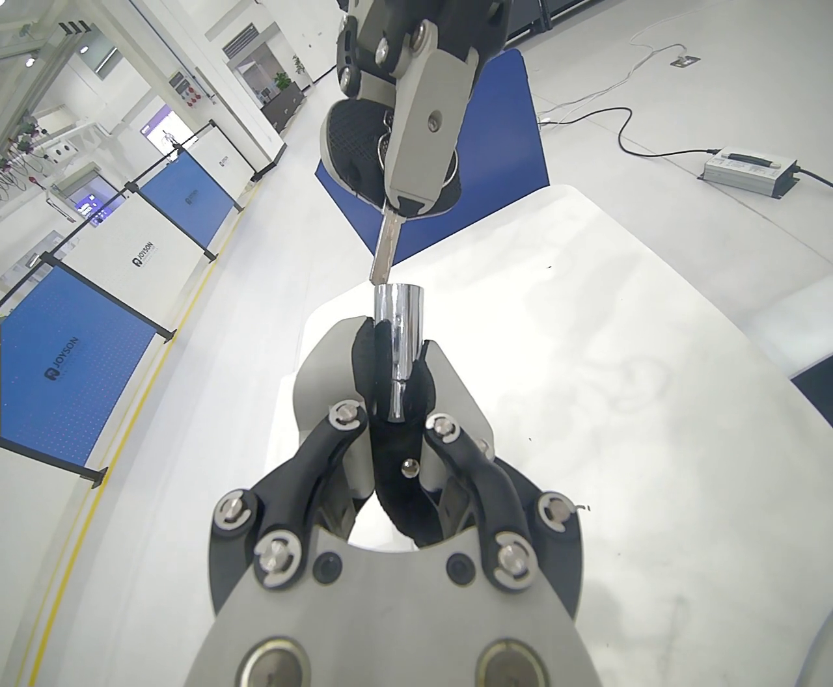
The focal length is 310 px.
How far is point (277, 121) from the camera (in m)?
5.973
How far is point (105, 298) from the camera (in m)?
2.669
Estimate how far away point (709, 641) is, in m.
0.183
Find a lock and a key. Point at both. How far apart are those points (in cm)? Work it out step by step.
Lock: at (397, 324), depth ≈ 11.4 cm
Key: at (387, 252), depth ≈ 12.2 cm
Offset in the image plane ≈ 2.9 cm
Depth offset = 12.2 - 11.4 = 0.8 cm
Distance = √(offset in the image plane² + depth offset²) = √(2.9² + 0.8²) = 3.0 cm
